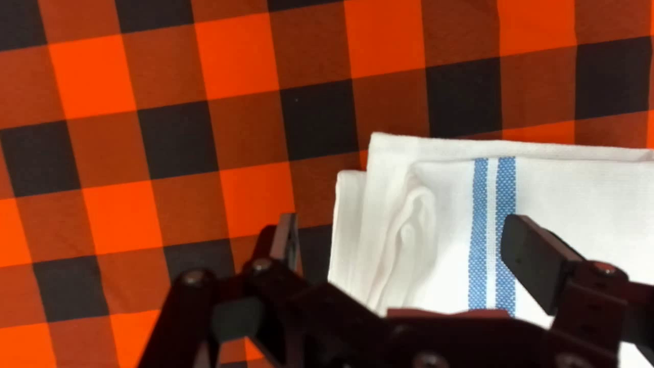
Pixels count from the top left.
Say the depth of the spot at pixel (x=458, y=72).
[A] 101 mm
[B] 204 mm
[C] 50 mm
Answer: [B] 204 mm
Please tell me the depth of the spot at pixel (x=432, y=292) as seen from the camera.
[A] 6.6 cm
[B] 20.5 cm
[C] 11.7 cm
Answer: [B] 20.5 cm
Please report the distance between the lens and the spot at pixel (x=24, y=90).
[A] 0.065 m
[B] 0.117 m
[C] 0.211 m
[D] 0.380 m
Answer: [C] 0.211 m
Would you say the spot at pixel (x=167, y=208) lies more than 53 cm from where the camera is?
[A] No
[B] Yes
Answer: [A] No
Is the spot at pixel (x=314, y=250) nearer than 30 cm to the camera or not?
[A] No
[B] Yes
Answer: [B] Yes
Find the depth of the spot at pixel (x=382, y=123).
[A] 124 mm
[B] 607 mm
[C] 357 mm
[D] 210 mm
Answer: [D] 210 mm
